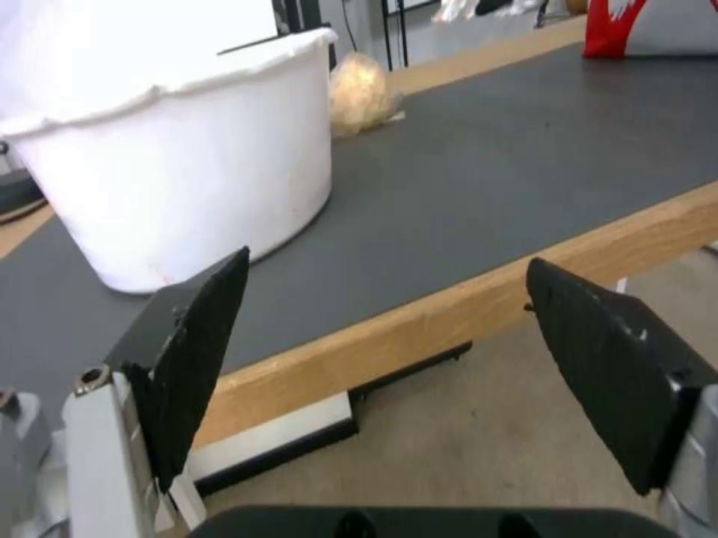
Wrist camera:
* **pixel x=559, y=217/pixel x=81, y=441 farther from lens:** Pixel x=559, y=217.
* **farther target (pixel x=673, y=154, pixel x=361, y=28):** Pixel x=361, y=28.
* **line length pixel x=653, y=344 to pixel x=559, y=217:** 15.7cm.
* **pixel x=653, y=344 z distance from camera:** 8.1cm.
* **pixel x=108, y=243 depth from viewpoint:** 22.0cm.
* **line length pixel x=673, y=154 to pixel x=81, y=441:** 33.6cm.
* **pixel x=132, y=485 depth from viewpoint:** 6.0cm.
